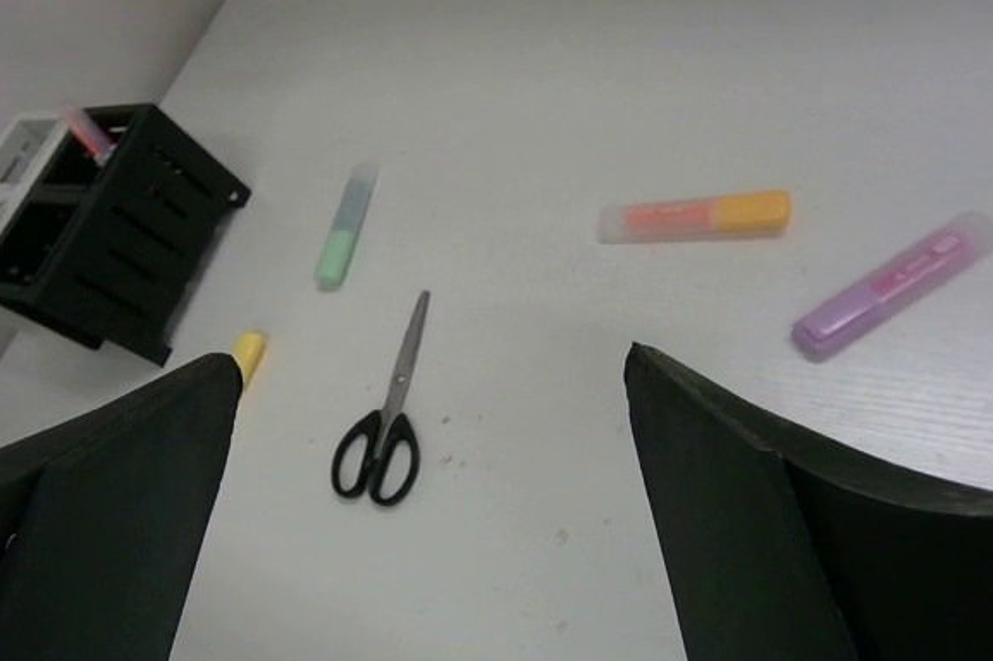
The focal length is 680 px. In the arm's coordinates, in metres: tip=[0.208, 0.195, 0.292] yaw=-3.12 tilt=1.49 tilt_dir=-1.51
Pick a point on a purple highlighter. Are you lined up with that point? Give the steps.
Purple highlighter: at (957, 245)
Where the gripper would land if it went straight down: (666, 582)
Error right in the picture: about 0.185 m
Error up in the picture: about 0.149 m
Picture right, in the arm's axes = (cos(yaw), sin(yaw)) = (cos(-3.12), sin(-3.12)) = (-1.000, -0.022)
Picture up, in the arm's axes = (-sin(yaw), cos(yaw)) = (0.022, -1.000)
Move = error right * picture right + error up * picture up = 0.185 * (-1.000, -0.022) + 0.149 * (0.022, -1.000) = (-0.182, -0.153) m
Target = tip + move = (0.208, 0.195) + (-0.182, -0.153) = (0.026, 0.042) m
Distance to move = sqrt((-0.182)^2 + (-0.153)^2) = 0.238 m
Lined up (within 0.02 m)? 0.238 >= 0.02, so no
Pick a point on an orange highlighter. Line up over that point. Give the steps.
Orange highlighter: at (763, 212)
Where the gripper would land if it went straight down: (666, 582)
Error right in the picture: about 0.098 m
Error up in the picture: about 0.197 m
Picture right, in the arm's axes = (cos(yaw), sin(yaw)) = (cos(-3.12), sin(-3.12)) = (-1.000, -0.022)
Picture up, in the arm's axes = (-sin(yaw), cos(yaw)) = (0.022, -1.000)
Move = error right * picture right + error up * picture up = 0.098 * (-1.000, -0.022) + 0.197 * (0.022, -1.000) = (-0.094, -0.199) m
Target = tip + move = (0.208, 0.195) + (-0.094, -0.199) = (0.114, -0.004) m
Distance to move = sqrt((-0.094)^2 + (-0.199)^2) = 0.220 m
Lined up before the move (within 0.02 m)? 0.220 >= 0.02, so no
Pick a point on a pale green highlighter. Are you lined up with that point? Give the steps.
Pale green highlighter: at (331, 272)
Where the gripper would land if it went straight down: (666, 582)
Error right in the picture: about -0.214 m
Error up in the picture: about 0.244 m
Picture right, in the arm's axes = (cos(yaw), sin(yaw)) = (cos(-3.12), sin(-3.12)) = (-1.000, -0.022)
Picture up, in the arm's axes = (-sin(yaw), cos(yaw)) = (0.022, -1.000)
Move = error right * picture right + error up * picture up = -0.214 * (-1.000, -0.022) + 0.244 * (0.022, -1.000) = (0.219, -0.239) m
Target = tip + move = (0.208, 0.195) + (0.219, -0.239) = (0.427, -0.044) m
Distance to move = sqrt(0.219^2 + (-0.239)^2) = 0.324 m
Lined up (within 0.02 m)? 0.324 >= 0.02, so no
